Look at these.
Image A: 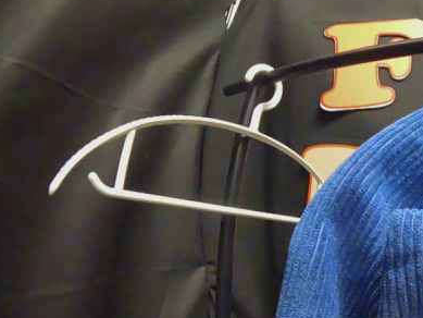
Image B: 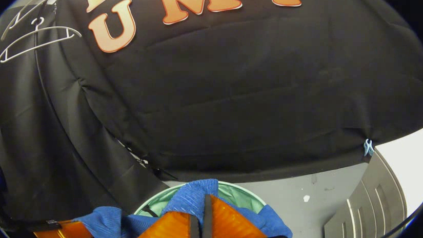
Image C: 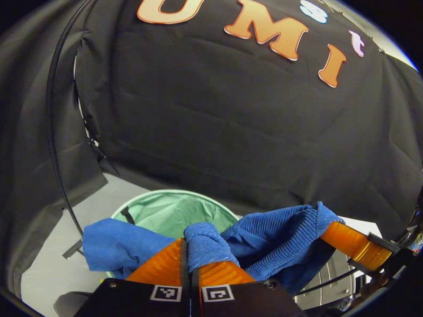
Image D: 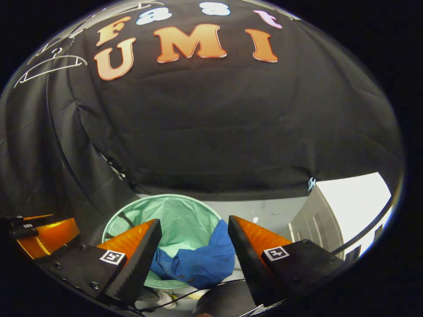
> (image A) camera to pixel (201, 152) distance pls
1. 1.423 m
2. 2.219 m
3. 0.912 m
3
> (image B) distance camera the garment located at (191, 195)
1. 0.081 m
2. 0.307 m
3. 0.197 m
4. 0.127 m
4
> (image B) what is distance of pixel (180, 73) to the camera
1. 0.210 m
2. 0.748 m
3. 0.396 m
2
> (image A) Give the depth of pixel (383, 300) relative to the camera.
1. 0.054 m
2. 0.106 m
2
